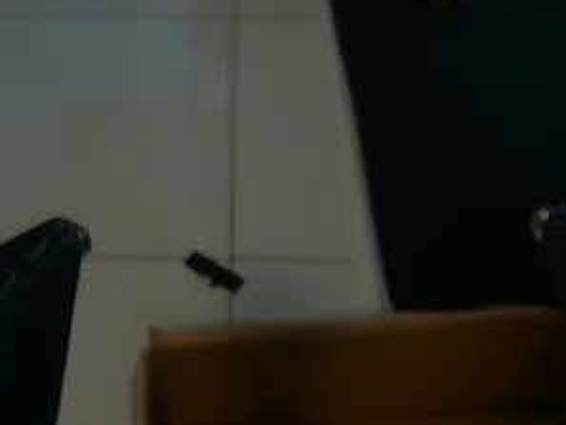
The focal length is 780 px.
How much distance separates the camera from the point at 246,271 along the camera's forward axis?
987 millimetres

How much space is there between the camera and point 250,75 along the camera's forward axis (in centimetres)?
121.7

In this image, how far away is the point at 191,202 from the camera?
104.9 cm

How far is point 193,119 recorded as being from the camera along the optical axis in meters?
1.150

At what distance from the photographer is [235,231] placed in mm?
1024

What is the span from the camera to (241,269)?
987 millimetres

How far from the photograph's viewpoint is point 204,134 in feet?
3.710

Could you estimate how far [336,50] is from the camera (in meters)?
1.270

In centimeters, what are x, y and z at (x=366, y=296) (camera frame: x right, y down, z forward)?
(10.0, 10.0, 97.3)

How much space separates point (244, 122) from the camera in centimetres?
115.0

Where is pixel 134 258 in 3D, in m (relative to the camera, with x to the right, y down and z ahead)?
(-0.190, 0.057, 0.988)

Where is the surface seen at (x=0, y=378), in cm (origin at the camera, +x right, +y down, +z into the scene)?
(-2.8, 1.6, 7.8)
